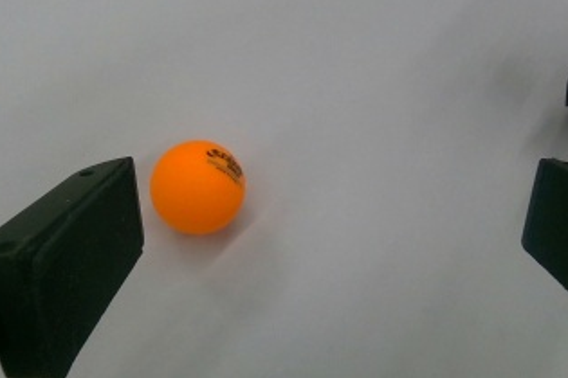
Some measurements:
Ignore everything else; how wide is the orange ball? 3.8 cm
